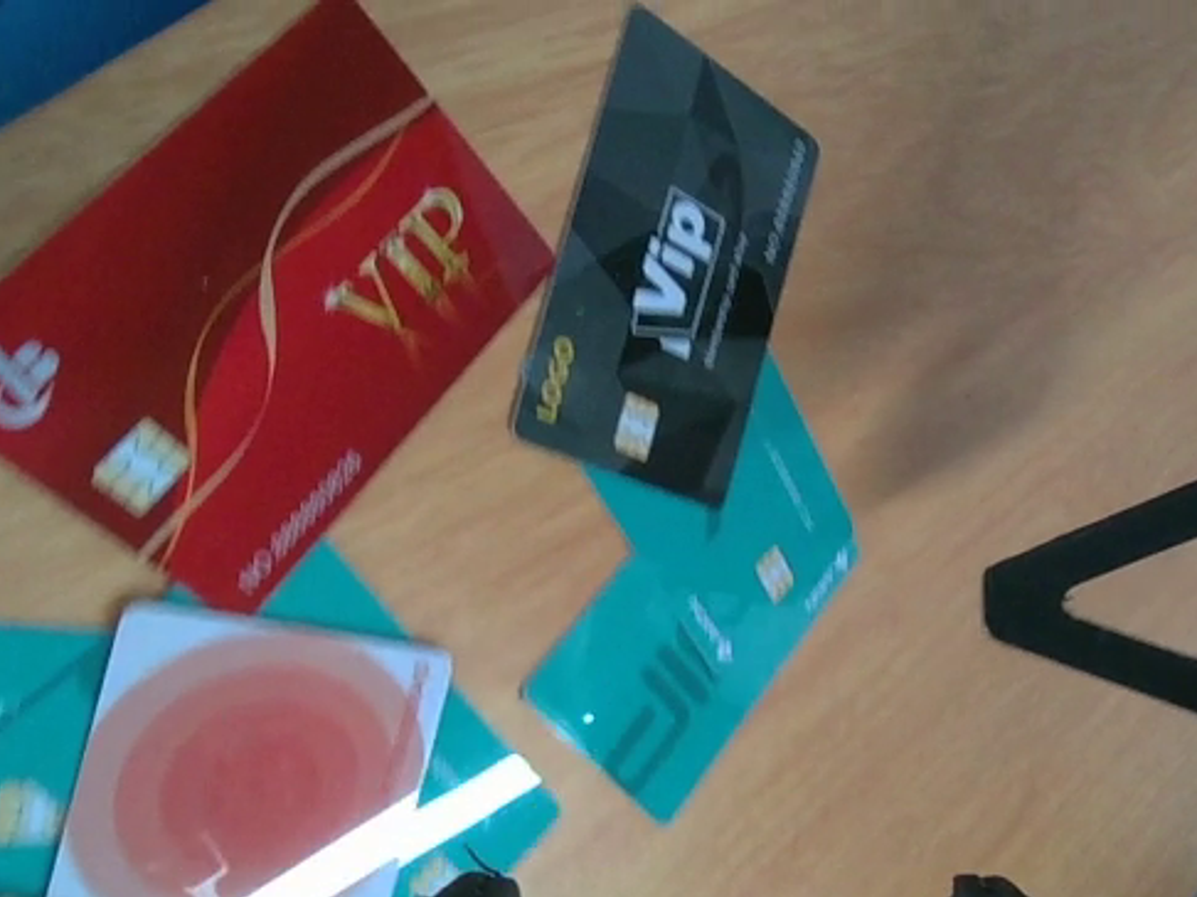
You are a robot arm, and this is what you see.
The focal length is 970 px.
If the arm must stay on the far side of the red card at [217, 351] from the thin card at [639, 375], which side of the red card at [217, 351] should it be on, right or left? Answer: left
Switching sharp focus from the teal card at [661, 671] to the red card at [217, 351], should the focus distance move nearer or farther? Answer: nearer
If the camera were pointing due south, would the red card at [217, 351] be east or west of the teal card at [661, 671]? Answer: east
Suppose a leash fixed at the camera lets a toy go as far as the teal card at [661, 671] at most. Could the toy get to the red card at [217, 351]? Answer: yes
